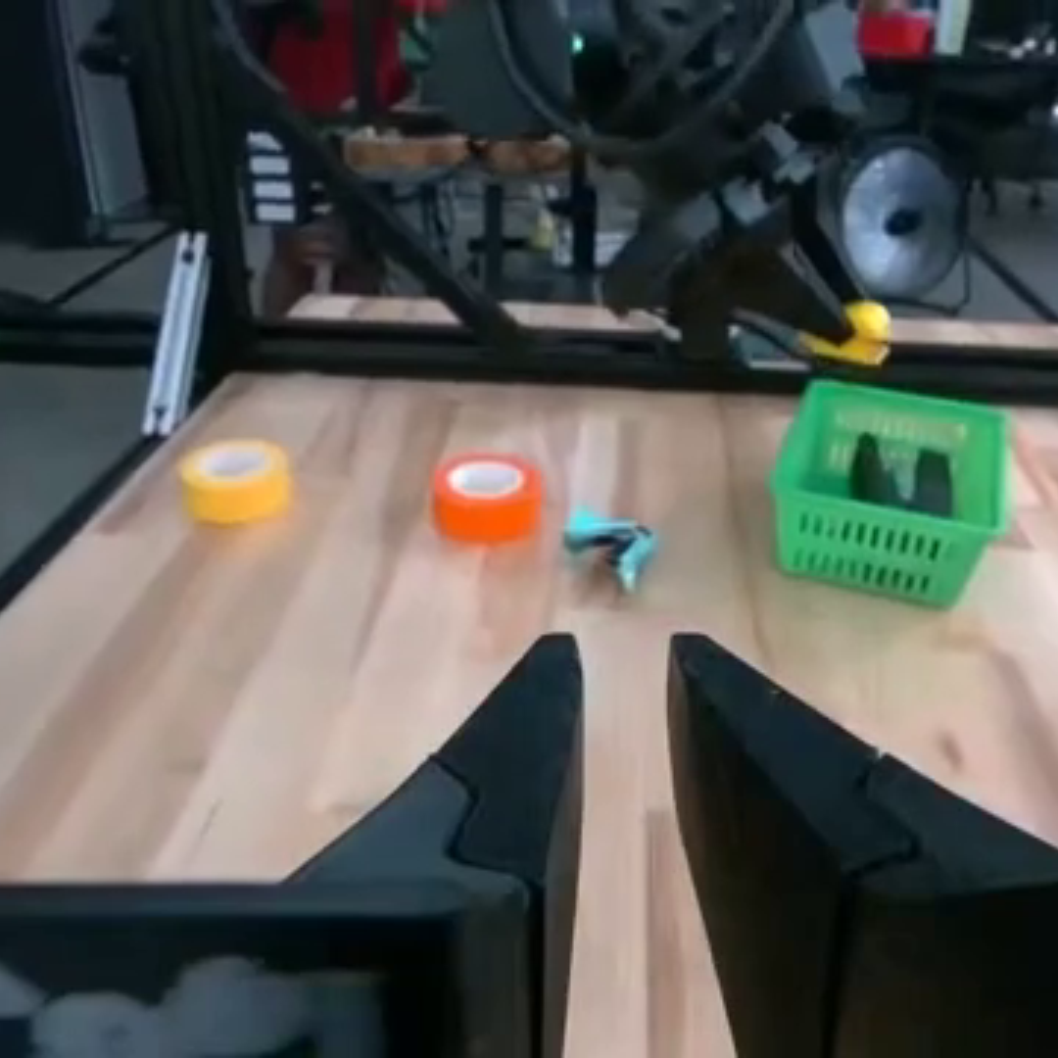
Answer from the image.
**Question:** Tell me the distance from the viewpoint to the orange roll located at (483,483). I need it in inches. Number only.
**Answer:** 21.9

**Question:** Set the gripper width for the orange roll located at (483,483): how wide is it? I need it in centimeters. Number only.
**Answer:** 5.9

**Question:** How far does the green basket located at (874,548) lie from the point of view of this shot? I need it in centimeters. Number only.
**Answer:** 47.7

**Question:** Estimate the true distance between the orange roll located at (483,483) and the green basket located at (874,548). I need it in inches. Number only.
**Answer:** 8.6

